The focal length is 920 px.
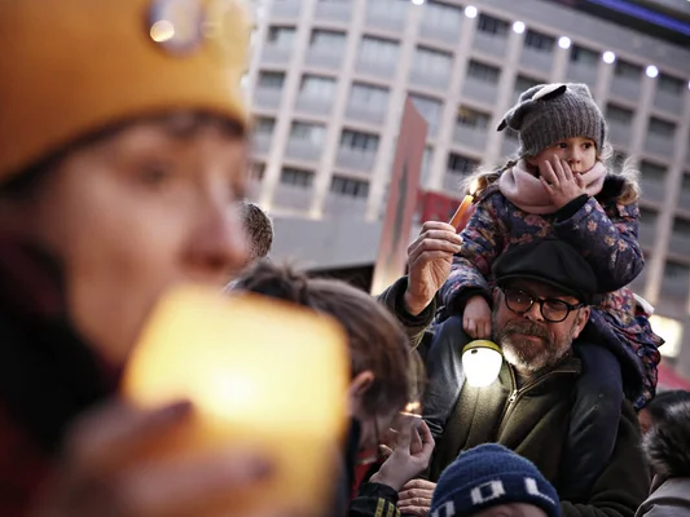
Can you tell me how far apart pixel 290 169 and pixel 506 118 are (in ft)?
103

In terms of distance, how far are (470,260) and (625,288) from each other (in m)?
0.49

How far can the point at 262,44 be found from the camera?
33.8m

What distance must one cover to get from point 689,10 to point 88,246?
38.9 metres

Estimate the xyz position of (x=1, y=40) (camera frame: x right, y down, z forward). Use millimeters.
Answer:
(-242, -154, 643)

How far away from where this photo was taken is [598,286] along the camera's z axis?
2369mm

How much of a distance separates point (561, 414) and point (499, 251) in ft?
1.68

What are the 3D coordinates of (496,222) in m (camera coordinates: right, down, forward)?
(0.42, -0.10, 2.55)

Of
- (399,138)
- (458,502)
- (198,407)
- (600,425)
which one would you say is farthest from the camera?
(399,138)

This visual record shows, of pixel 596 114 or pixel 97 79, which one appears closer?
pixel 97 79

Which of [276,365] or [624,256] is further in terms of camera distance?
[624,256]

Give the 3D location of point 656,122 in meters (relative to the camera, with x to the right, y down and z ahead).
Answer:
(12.36, -5.41, 36.43)

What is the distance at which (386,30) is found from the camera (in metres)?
33.5

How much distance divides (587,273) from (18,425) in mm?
1913

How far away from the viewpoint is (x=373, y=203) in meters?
32.7

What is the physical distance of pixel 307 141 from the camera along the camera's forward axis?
33.5 meters

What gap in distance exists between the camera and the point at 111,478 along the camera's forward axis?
57cm

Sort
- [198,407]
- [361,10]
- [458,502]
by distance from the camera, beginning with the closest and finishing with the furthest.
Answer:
[198,407] < [458,502] < [361,10]

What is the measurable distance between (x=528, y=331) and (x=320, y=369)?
1.72 meters

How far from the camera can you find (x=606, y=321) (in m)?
2.50

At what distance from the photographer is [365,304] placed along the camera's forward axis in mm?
976

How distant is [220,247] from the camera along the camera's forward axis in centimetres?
67

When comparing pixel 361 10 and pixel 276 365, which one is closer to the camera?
pixel 276 365
